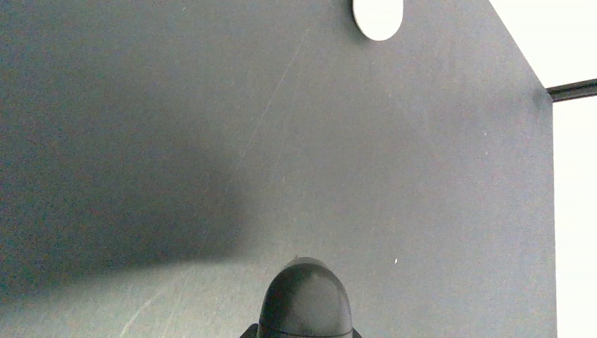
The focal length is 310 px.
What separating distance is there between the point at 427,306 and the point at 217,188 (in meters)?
0.218

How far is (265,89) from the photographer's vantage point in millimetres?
157

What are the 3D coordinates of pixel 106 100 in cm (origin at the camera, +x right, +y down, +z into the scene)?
(-7.1, -2.6, 11.1)

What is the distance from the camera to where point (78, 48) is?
0.106 metres

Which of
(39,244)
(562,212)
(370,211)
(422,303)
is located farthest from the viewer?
(562,212)

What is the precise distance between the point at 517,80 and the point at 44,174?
58.7 cm

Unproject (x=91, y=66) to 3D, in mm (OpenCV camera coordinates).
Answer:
(-75, -37, 108)

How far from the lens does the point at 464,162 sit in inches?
12.71

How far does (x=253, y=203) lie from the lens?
151 mm

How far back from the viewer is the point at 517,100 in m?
0.473

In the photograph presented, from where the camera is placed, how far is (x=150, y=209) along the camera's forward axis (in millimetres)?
119

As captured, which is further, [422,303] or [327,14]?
[422,303]

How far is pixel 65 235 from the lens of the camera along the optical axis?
102mm

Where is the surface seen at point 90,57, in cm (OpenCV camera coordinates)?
(-7.5, -4.1, 10.8)

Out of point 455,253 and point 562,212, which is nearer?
point 455,253

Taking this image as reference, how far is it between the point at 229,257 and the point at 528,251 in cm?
52.3

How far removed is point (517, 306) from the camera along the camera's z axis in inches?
16.84

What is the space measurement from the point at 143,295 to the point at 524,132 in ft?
1.905

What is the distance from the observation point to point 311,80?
179 mm

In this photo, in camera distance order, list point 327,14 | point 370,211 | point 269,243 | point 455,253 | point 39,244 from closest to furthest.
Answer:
1. point 39,244
2. point 269,243
3. point 327,14
4. point 370,211
5. point 455,253

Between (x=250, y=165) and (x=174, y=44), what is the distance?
0.203 ft

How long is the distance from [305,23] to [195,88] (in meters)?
0.083

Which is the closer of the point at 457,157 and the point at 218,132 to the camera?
the point at 218,132
